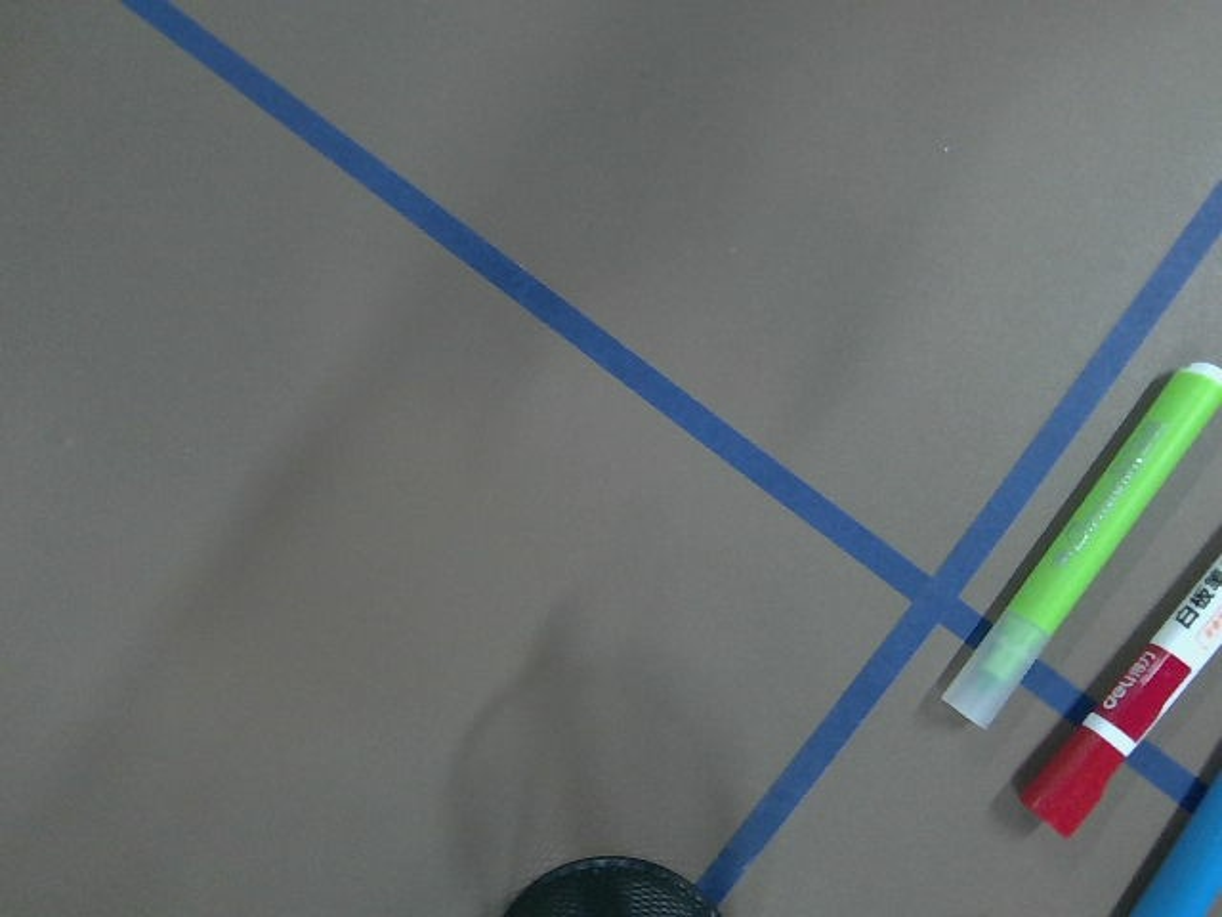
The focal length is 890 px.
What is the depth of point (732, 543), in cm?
28.6
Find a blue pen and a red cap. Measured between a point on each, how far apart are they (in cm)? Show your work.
Blue pen: at (1186, 887), depth ≈ 26.4 cm
Red cap: at (1072, 784), depth ≈ 26.7 cm
Gap across the image ≈ 4.5 cm
Depth gap = 26.7 - 26.4 = 0.3 cm
Total distance = sqrt(gap across the image^2 + depth gap^2) = sqrt(4.5^2 + 0.3^2) = 4.5 cm
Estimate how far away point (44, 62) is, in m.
0.305
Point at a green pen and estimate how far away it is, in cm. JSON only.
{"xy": [1190, 396], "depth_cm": 27.2}
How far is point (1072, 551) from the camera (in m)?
0.271
